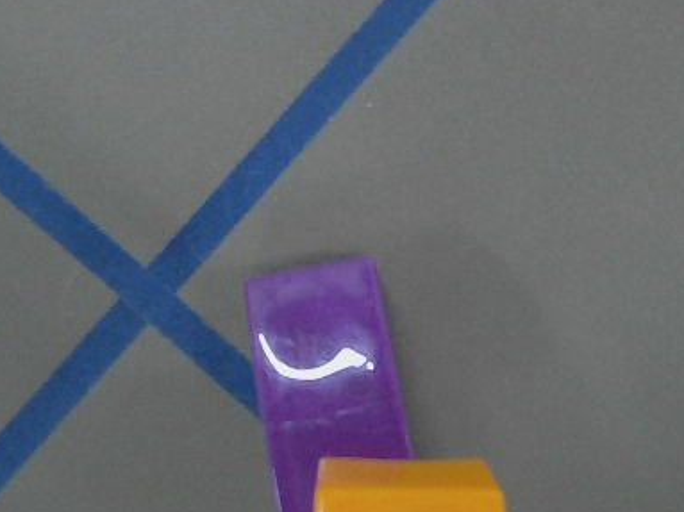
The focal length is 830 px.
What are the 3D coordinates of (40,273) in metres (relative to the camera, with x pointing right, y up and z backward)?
(-0.077, -0.005, -0.210)

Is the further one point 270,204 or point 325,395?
point 270,204

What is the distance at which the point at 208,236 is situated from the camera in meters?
0.209

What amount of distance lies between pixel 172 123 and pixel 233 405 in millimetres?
73

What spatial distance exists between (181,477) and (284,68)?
0.108m

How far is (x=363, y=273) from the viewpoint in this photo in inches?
7.38

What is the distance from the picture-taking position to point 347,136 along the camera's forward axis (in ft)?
0.679

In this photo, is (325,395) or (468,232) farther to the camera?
(468,232)

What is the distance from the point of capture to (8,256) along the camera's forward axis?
210mm

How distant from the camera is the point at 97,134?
0.208 meters

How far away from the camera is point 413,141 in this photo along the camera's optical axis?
0.207 metres

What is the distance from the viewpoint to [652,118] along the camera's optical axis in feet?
0.675

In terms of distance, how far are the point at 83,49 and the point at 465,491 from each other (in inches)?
5.68

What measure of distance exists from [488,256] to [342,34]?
0.066 meters

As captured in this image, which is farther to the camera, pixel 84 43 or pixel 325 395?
pixel 84 43

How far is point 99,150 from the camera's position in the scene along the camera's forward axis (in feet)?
0.684

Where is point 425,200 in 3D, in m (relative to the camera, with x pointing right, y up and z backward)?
(0.021, 0.014, -0.208)

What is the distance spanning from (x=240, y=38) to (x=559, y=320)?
0.351 feet

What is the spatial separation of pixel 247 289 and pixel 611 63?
0.346 ft

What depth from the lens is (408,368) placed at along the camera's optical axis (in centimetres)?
21.0

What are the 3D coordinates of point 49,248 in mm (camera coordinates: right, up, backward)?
(-75, 2, -210)
